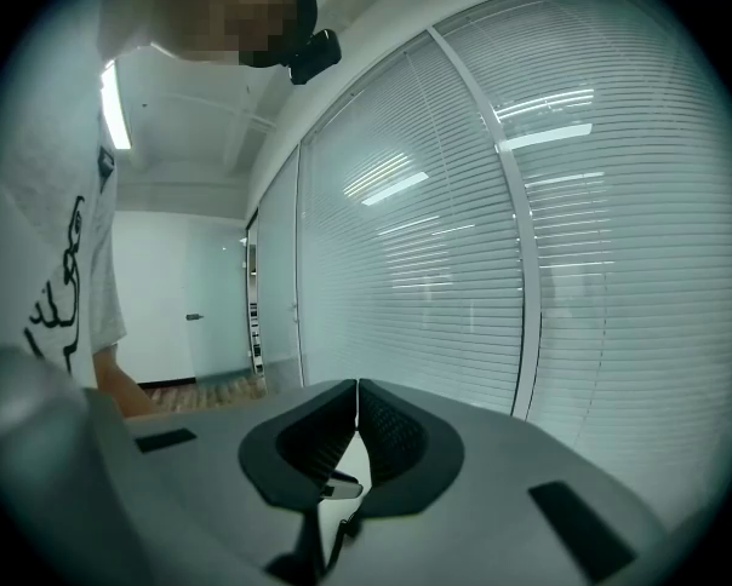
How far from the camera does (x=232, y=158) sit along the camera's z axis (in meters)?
1.969

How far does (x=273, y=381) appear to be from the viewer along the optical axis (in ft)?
5.190

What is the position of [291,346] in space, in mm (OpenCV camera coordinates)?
(-501, 363, 1154)

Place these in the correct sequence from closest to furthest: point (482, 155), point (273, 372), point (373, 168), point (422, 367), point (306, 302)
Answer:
point (482, 155) → point (422, 367) → point (373, 168) → point (306, 302) → point (273, 372)

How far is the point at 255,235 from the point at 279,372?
1.930 meters

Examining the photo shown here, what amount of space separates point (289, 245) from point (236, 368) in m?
2.300

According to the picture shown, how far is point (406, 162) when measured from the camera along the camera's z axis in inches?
20.77

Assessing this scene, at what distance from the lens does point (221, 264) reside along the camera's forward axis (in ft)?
7.206

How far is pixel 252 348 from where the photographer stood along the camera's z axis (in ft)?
7.862

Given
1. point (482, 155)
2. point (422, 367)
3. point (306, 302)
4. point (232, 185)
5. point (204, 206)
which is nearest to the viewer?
point (482, 155)

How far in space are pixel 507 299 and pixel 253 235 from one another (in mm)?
2908

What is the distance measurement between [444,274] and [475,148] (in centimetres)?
36.1

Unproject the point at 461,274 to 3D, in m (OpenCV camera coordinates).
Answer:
(0.245, -0.049, 0.441)

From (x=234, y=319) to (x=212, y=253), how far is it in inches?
39.05

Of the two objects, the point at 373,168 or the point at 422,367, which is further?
the point at 373,168

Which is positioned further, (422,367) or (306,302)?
(306,302)

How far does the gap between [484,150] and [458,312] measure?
0.440 metres

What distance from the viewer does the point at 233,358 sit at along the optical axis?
7.352 ft

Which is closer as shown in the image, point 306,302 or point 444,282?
point 444,282

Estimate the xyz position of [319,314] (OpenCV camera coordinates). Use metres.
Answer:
(-0.235, 0.107, 0.901)

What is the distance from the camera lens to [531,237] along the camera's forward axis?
28.8cm

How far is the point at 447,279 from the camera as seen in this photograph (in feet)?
1.533

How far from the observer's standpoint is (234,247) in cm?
233.0
